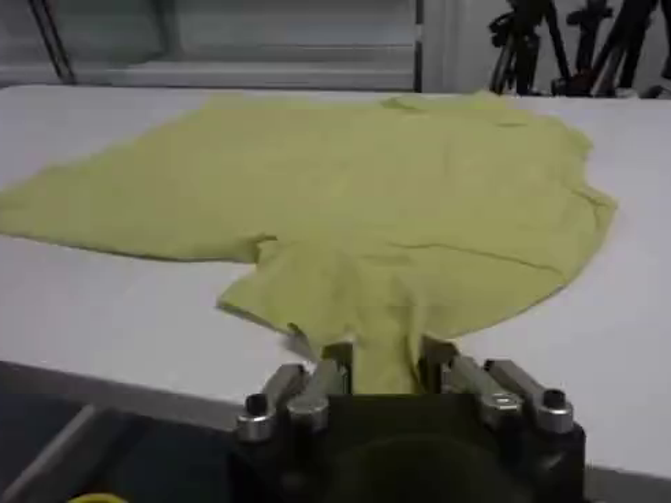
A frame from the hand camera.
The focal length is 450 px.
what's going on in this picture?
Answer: a gripper is holding part of a yellow-green piece of fabric, maybe a shirt, that's spread out on a white table.
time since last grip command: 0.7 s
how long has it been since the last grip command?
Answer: 0.7 seconds
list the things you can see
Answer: a yellow-green cloth, a white table, a dark gripper and some black tripod-like stands in the back.
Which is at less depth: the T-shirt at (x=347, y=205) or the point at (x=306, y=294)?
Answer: The point at (x=306, y=294).
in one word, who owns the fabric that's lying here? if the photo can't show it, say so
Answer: unknown
